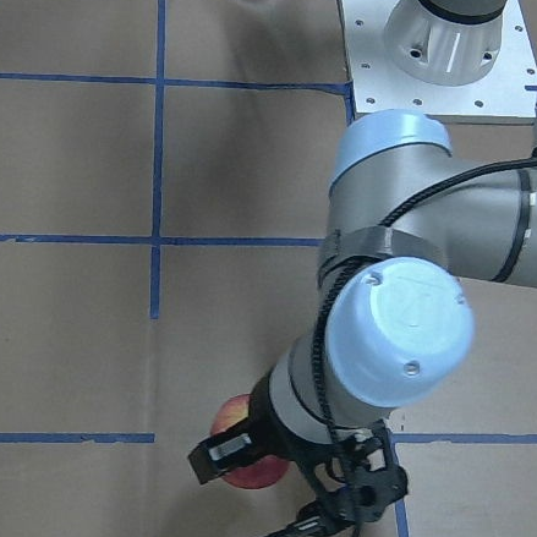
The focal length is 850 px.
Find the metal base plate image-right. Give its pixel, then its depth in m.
(509, 89), 1.094 m
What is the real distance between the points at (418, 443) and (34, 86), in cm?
64.4
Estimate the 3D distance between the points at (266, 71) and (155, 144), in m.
0.189
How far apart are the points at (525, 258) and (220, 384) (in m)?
0.423
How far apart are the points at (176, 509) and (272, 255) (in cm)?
31.6
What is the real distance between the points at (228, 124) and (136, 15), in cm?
22.5
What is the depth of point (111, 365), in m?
0.894
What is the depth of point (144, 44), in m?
1.123
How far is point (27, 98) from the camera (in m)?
1.072
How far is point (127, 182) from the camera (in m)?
1.004
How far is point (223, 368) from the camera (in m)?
0.896
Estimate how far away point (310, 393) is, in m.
0.534
